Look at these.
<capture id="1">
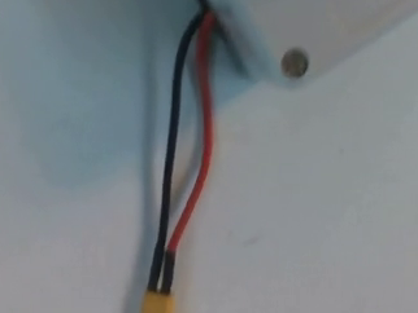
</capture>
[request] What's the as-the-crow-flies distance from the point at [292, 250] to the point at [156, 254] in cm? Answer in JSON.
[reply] {"value_cm": 4.7}
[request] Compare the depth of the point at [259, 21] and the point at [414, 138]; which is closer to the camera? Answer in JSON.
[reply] {"value": "point at [259, 21]"}
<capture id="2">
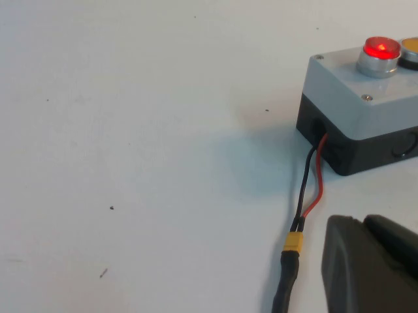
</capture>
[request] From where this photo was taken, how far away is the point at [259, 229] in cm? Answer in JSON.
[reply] {"value_cm": 26.8}
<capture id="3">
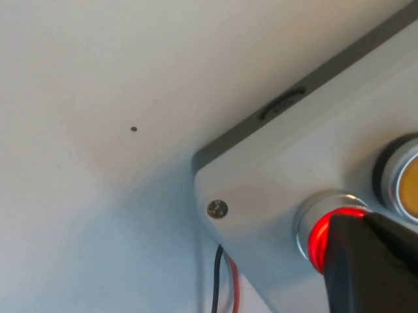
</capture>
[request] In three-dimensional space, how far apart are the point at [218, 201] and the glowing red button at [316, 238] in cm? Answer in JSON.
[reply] {"value_cm": 3.3}
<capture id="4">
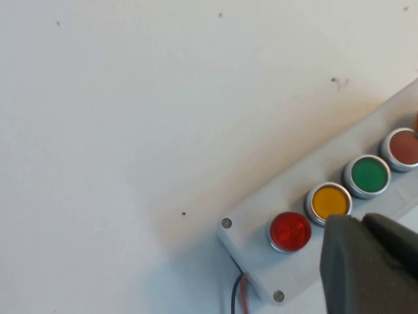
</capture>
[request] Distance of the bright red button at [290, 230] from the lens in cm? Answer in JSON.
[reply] {"value_cm": 24.8}
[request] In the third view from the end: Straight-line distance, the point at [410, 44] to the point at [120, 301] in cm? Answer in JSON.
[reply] {"value_cm": 26.5}
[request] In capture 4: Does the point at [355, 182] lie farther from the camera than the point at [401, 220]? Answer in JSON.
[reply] {"value": false}
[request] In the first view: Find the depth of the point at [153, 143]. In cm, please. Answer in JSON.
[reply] {"value_cm": 26.6}
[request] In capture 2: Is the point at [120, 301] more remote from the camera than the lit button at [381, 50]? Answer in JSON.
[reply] {"value": false}
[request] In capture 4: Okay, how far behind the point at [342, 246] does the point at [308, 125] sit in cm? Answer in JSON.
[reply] {"value_cm": 26.0}
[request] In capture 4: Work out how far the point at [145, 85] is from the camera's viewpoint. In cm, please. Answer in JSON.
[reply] {"value_cm": 37.0}
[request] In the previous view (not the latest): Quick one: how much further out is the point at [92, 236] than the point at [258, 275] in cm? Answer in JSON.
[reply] {"value_cm": 6.5}
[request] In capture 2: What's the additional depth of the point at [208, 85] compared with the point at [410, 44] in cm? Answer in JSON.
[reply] {"value_cm": 11.5}
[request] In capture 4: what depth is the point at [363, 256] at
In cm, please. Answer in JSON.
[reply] {"value_cm": 9.1}
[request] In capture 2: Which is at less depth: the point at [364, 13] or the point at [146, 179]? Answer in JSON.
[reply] {"value": "point at [146, 179]"}
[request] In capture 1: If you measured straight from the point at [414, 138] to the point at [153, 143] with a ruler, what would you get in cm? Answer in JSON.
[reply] {"value_cm": 9.1}
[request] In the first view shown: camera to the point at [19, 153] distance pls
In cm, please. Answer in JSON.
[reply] {"value_cm": 26.2}
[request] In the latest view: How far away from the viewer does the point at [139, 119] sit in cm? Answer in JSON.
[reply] {"value_cm": 36.3}
